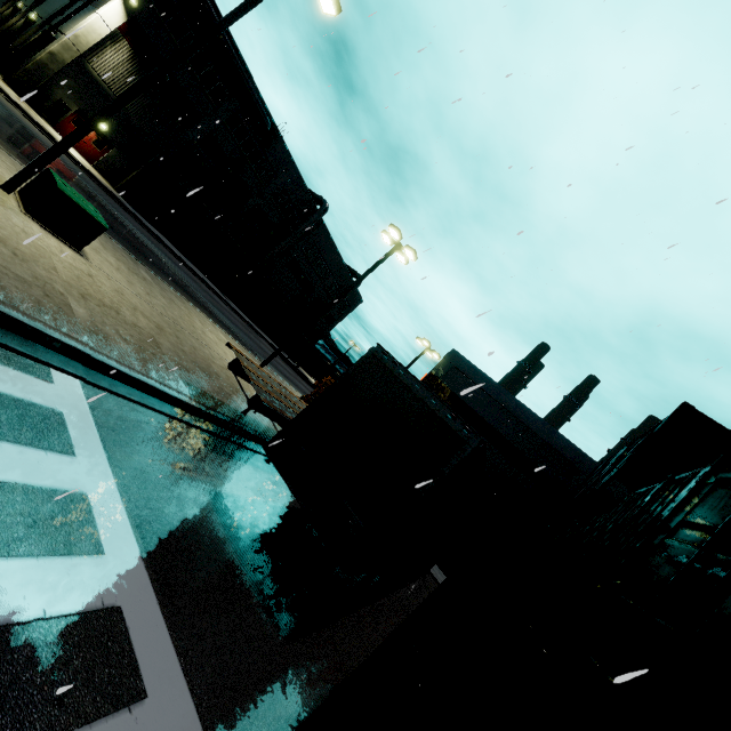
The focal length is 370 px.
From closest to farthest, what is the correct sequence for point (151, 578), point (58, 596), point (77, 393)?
point (58, 596) → point (151, 578) → point (77, 393)

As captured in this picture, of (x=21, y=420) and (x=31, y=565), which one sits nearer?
(x=31, y=565)

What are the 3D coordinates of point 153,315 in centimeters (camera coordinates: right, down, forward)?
(-648, -152, 1118)

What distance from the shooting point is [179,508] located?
5504 millimetres

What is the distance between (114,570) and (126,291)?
9.24 metres

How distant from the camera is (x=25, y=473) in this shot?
378 cm

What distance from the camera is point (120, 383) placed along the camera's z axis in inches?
265

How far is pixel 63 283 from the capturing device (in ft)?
24.4

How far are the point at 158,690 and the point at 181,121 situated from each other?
1489 inches

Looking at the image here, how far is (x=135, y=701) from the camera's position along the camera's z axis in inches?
119

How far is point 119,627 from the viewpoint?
3.37 metres

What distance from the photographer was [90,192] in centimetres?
2056

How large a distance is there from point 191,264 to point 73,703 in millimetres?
39032

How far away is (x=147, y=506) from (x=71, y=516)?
118 cm

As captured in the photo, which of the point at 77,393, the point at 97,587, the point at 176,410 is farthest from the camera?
the point at 176,410

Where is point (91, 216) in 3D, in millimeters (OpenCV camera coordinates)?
(-7052, -3842, 9422)

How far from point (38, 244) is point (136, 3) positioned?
27687 mm

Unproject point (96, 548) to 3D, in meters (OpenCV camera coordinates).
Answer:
(-2.79, 1.90, 3.79)

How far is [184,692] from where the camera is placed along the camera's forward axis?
3.42 m

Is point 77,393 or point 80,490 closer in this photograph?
point 80,490

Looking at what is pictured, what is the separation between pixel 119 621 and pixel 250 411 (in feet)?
29.2

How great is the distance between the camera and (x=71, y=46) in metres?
23.9
